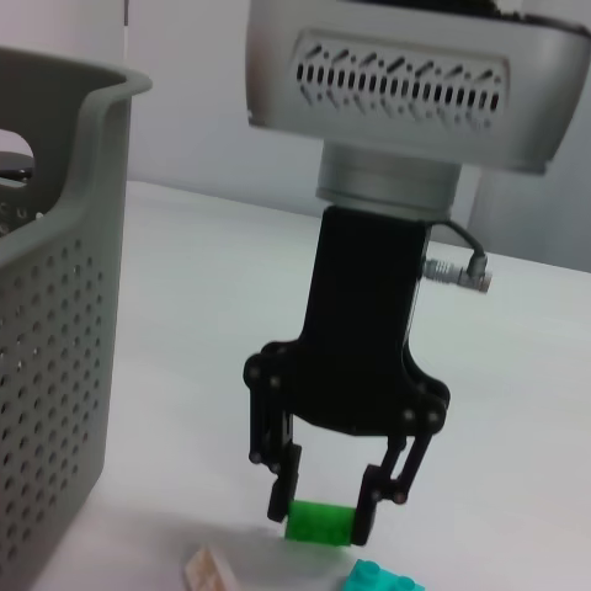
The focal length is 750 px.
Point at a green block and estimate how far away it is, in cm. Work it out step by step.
Position in the image: (318, 522)
Edge pixels: (289, 519), (352, 528)
Size in the image = √((352 - 289)² + (528 - 519)²) = 64 px
True size ≈ 2.9 cm
Depth = focal length × true size / size in the image = 750 × 2.9 / 64 = 34.0 cm
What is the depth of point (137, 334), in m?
0.517
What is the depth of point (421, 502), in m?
0.388
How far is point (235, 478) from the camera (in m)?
0.387
